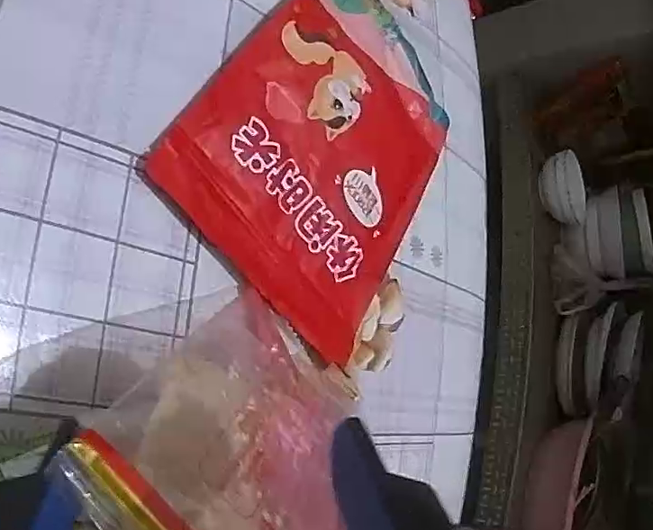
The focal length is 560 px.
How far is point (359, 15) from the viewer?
302 millimetres

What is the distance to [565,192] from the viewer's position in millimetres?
857

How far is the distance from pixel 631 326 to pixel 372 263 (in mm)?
711

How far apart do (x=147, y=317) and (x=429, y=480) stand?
0.233 meters

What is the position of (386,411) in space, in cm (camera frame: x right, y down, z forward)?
(3.6, 8.2, 30.6)

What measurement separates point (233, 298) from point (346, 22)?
6.79 inches

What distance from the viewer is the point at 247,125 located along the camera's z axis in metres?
0.232

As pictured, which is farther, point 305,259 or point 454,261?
point 454,261

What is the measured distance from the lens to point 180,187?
0.667ft

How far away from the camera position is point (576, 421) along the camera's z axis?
82.5 centimetres

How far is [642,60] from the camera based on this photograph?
2.625 ft

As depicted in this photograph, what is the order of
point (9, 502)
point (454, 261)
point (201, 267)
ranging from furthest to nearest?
point (454, 261) → point (201, 267) → point (9, 502)

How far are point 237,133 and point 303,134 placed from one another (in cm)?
4.1

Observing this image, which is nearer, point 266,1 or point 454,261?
point 266,1

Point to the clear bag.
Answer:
(240,479)

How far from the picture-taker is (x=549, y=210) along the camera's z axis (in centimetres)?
88.2

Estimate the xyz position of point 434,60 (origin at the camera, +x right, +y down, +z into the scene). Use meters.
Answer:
(0.087, -0.153, 0.397)

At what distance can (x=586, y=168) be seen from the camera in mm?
1005
